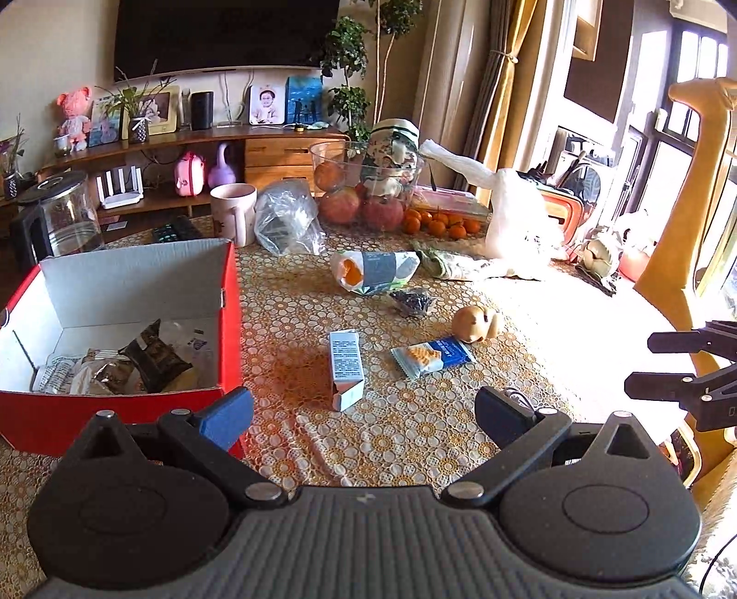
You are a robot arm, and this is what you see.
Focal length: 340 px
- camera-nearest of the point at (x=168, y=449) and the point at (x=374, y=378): point at (x=168, y=449)
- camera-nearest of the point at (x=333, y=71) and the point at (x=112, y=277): point at (x=112, y=277)
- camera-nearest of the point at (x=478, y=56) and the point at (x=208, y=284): point at (x=208, y=284)
